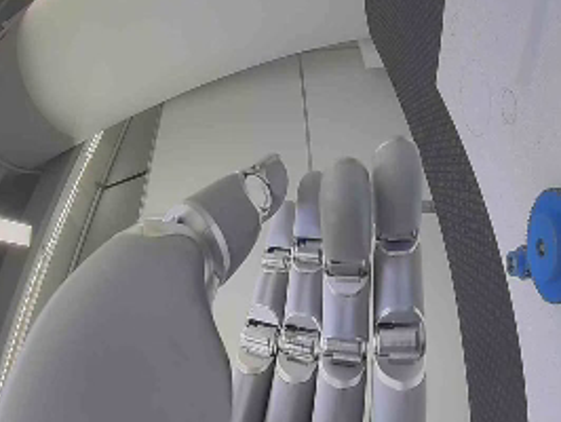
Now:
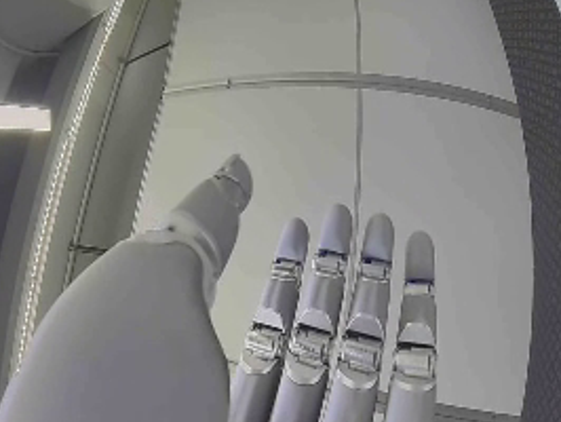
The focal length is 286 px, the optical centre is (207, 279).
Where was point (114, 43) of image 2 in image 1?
[93, 169]
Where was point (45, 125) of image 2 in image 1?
[23, 239]
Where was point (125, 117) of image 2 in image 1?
[100, 241]
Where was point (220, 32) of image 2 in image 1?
[190, 168]
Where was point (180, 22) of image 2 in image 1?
[156, 153]
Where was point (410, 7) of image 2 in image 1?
[355, 135]
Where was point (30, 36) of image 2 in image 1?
[15, 153]
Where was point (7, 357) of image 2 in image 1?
out of view
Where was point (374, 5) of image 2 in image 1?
[324, 137]
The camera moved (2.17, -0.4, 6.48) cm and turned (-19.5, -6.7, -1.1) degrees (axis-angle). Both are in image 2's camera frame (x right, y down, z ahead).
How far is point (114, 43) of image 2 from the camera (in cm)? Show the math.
Match in image 1: (93, 169)
Lens distortion: too large to triangulate
Depth ≈ 165.8 cm
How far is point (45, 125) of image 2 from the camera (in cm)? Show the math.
Match in image 1: (23, 239)
Lens distortion: too large to triangulate
Depth ≈ 129.1 cm
